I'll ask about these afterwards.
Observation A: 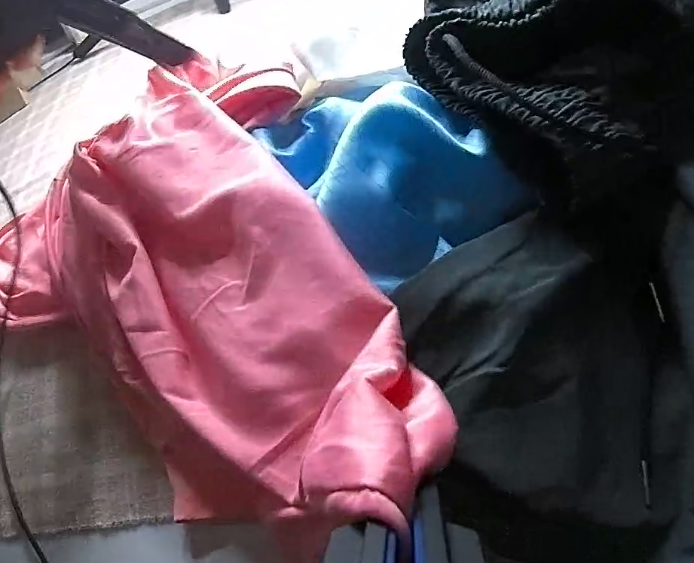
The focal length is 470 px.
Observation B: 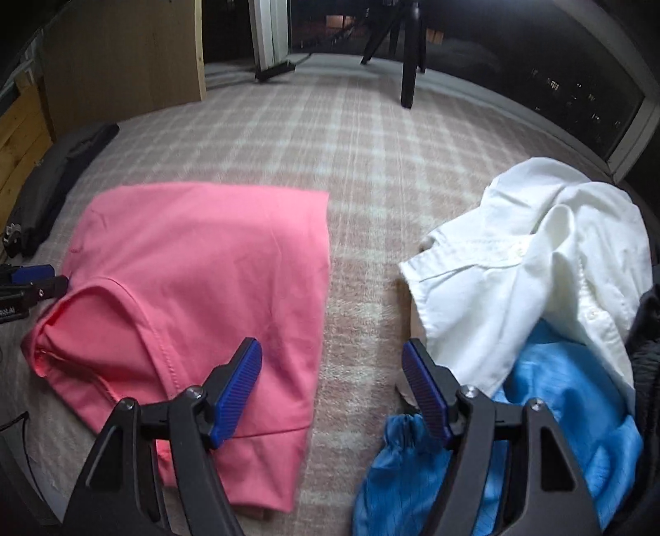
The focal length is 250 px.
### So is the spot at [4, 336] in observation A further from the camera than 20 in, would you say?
nope

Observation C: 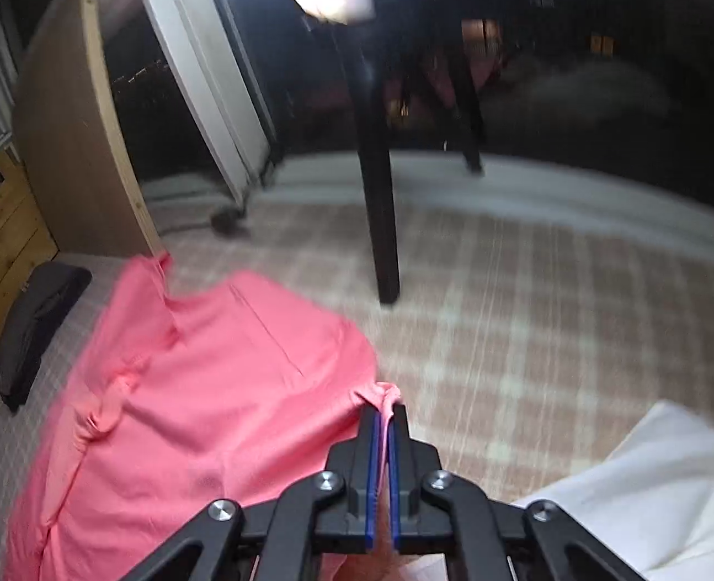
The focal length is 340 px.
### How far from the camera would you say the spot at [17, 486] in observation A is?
9.7 in

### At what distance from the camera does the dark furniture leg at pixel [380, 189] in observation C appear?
7.5 in

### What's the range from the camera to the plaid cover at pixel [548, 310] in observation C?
8.6 in

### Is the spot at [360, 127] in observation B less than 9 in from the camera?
nope

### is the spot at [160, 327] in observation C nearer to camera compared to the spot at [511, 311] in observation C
nope

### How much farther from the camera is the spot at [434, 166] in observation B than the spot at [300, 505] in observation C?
7.4 in

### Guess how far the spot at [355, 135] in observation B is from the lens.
10.9 in

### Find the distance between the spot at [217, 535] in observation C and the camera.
2.0 in

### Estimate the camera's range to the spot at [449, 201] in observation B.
8.9 in

